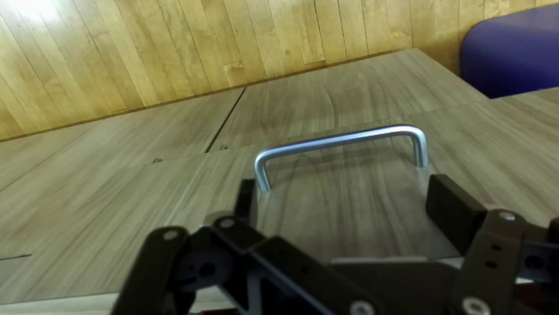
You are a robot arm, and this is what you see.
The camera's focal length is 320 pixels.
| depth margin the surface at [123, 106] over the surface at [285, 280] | 92.8 cm |
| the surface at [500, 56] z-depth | 64.5 cm |
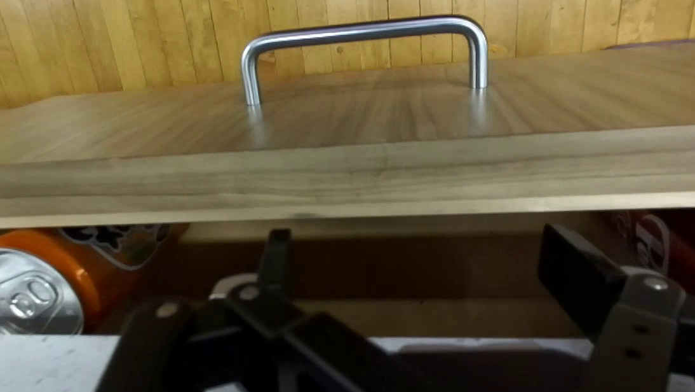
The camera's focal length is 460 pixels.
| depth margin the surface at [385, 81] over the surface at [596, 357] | 15.4 cm |
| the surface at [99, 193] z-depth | 15.7 cm |
